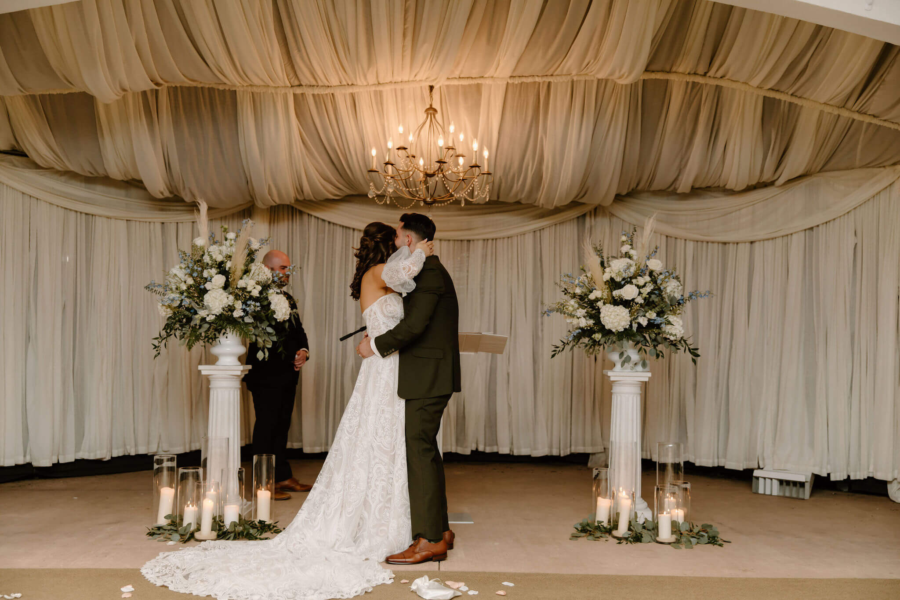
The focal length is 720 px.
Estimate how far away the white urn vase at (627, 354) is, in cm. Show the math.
Edges: (605, 350), (648, 371)
Physical span ≈ 32.6 cm
Span in pixels = √((648 - 605)² + (371 - 350)²) = 48 px
Distance = focal length · physical span / span in pixels = 720 · 32.6 / 48 = 489.0 cm
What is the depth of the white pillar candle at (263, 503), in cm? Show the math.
Edges: (264, 489), (263, 520)
Physical span ≈ 20.0 cm
Span in pixels = √((264 - 263)² + (520 - 489)²) = 31 px
Distance = focal length · physical span / span in pixels = 720 · 20.0 / 31 = 464.5 cm
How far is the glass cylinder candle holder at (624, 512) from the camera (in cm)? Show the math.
Edges: (625, 489), (619, 537)
Physical span ≈ 30.9 cm
Span in pixels = √((625 - 619)² + (537 - 489)²) = 48 px
Distance = focal length · physical span / span in pixels = 720 · 30.9 / 48 = 463.5 cm
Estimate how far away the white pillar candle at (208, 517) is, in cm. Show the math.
Edges: (208, 498), (205, 537)
Physical span ≈ 23.7 cm
Span in pixels = √((208 - 205)² + (537 - 498)²) = 39 px
Distance = focal length · physical span / span in pixels = 720 · 23.7 / 39 = 437.5 cm
